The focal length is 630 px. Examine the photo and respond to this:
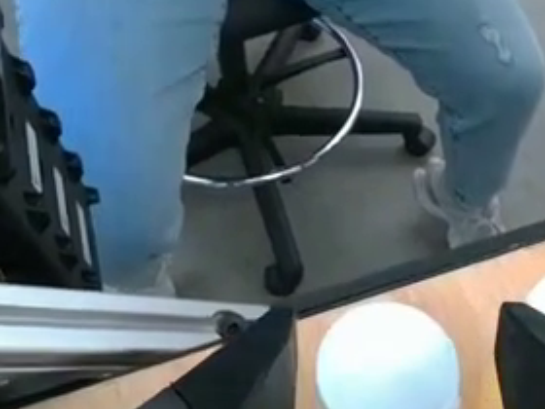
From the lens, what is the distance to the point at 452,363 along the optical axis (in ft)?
0.358

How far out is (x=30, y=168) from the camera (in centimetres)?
33.4

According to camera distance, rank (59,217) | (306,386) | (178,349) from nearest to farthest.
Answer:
(306,386), (178,349), (59,217)

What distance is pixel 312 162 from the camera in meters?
1.108

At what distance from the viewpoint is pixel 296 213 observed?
43.84 inches

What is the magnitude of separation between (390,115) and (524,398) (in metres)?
1.067

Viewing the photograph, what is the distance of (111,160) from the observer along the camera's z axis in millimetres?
469

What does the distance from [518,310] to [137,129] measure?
0.408 m

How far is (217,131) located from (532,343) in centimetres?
104.8

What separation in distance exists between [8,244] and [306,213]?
821 millimetres

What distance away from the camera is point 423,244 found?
1062 mm

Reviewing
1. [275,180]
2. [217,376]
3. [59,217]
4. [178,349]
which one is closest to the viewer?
[217,376]

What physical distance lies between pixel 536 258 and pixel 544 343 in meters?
0.110

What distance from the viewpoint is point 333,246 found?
42.29 inches

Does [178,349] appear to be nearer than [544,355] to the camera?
No

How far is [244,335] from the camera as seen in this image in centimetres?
9.3

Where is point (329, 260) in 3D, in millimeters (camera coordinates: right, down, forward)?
(99, 94, 1062)

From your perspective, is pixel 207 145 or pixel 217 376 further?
pixel 207 145

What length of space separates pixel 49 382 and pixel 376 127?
0.996 metres

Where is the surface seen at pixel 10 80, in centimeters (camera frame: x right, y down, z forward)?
(-13.1, -6.2, 33.7)

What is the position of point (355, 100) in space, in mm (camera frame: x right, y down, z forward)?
(150, -184, 1129)

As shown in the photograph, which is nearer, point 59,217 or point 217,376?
point 217,376

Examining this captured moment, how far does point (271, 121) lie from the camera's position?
44.14 inches
